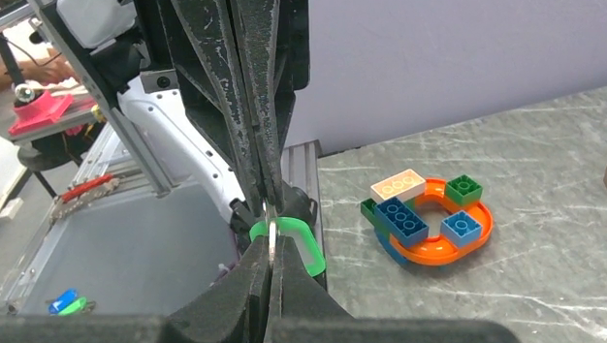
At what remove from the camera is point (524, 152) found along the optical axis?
24.19 inches

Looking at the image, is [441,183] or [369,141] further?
[369,141]

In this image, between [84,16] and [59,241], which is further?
[59,241]

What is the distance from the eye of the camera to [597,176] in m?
0.544

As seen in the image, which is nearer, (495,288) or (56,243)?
(495,288)

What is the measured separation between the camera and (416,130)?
2.528 feet

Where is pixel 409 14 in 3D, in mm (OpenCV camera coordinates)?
(158, -235, 646)

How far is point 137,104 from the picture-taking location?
0.480 m

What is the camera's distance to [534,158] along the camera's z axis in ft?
1.967

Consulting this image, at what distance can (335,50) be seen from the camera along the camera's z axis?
2.220 feet

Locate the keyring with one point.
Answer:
(271,237)

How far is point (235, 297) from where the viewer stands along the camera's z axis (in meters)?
0.087

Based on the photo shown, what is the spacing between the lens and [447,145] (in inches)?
26.58

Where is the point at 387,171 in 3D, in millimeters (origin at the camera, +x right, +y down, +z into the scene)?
(131, 1, 666)

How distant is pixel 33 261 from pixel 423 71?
765 millimetres

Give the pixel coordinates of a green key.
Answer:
(303,244)

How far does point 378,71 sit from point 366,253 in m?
0.312

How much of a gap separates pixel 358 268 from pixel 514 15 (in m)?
0.451

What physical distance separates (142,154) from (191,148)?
0.318 metres
